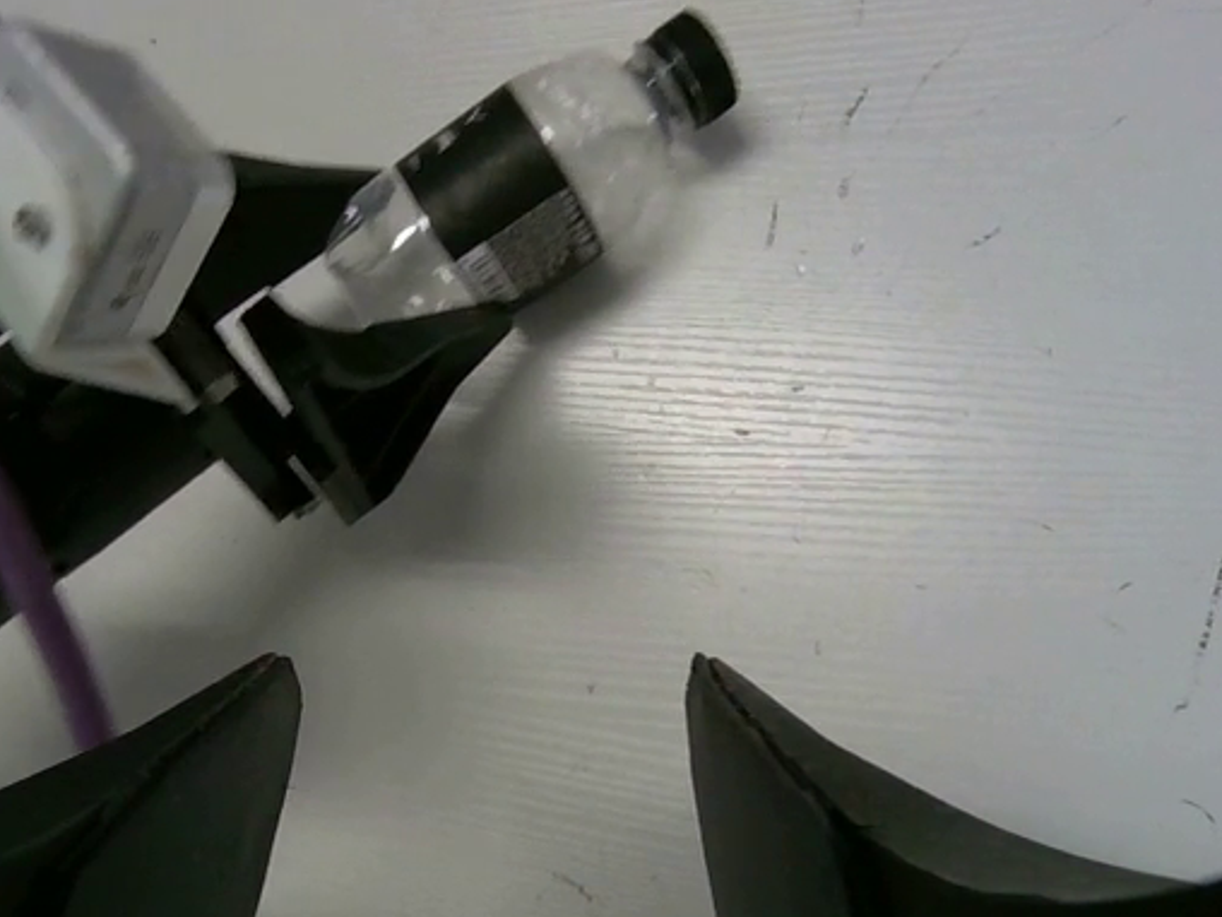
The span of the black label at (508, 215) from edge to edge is 1.6 inches.
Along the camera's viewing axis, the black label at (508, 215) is 11.0 inches out.
